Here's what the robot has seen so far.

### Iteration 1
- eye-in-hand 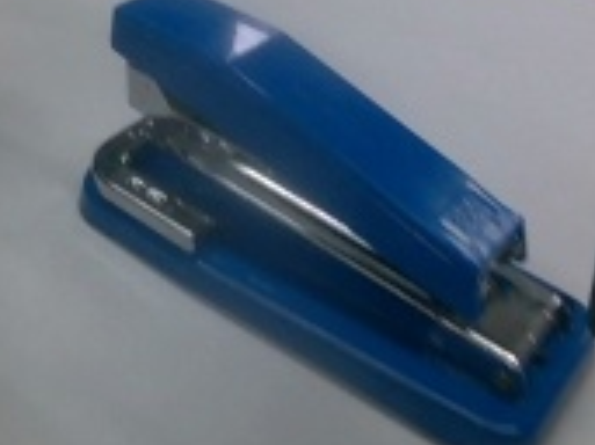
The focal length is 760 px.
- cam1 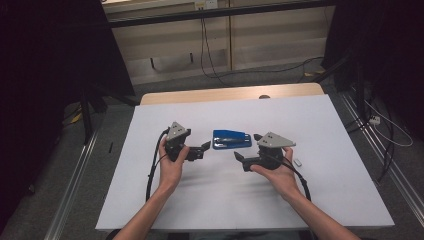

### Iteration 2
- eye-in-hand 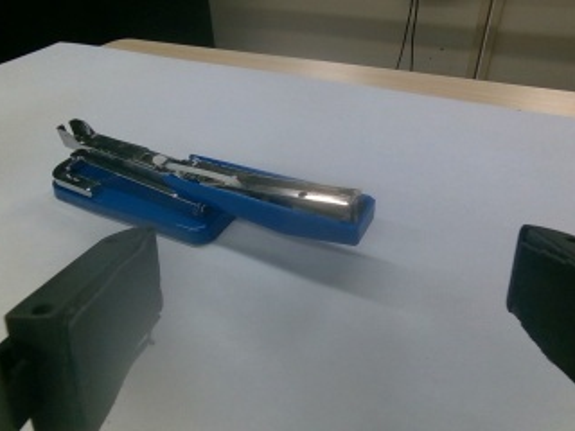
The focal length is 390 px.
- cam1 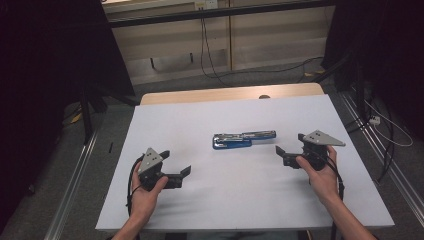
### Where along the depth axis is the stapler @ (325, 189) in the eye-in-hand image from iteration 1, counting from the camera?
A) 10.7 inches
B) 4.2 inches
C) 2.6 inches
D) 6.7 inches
D)

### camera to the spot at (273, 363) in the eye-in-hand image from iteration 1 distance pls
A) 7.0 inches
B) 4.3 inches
A)

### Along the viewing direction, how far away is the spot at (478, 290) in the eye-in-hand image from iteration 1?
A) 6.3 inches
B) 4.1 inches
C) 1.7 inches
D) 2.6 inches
A)

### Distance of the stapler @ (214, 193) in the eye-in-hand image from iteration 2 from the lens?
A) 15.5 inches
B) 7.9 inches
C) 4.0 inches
B)

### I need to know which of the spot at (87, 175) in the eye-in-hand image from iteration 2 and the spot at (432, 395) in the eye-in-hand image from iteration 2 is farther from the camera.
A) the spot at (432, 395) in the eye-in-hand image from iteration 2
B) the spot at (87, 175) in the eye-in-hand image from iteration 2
B)

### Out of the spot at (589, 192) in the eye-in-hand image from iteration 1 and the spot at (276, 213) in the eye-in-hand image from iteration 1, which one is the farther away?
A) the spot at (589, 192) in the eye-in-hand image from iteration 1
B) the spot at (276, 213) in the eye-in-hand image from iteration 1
A)

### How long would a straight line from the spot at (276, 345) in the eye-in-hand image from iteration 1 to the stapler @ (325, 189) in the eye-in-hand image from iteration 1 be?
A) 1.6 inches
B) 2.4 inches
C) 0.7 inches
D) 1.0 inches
A)

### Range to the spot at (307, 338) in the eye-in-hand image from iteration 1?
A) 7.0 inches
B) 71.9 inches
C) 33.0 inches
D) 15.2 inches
A)

